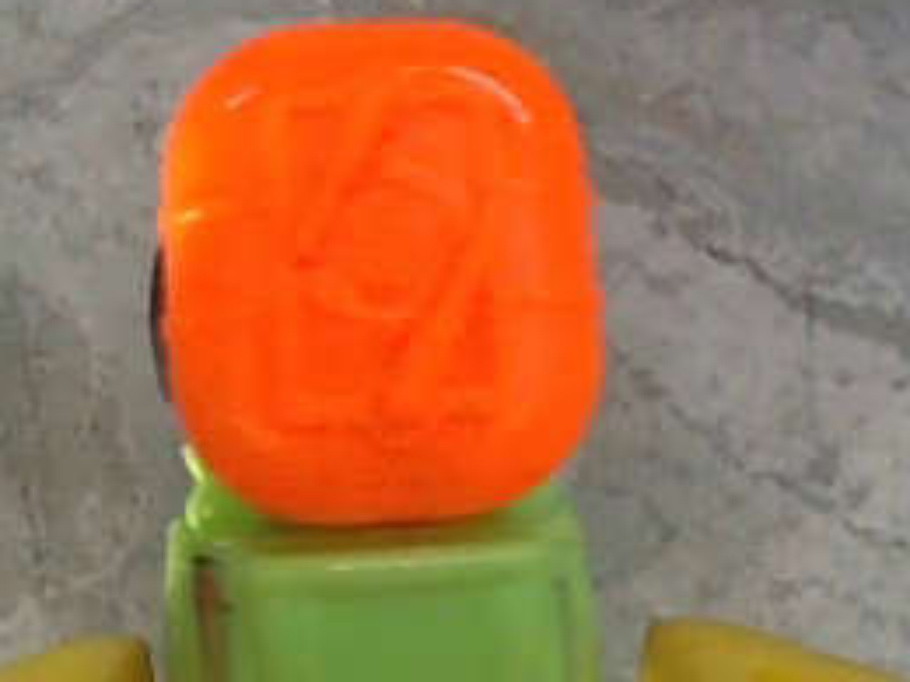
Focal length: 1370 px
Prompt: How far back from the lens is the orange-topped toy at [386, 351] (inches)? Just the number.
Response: 2.9

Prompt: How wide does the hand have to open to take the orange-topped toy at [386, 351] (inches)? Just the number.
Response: 1.0

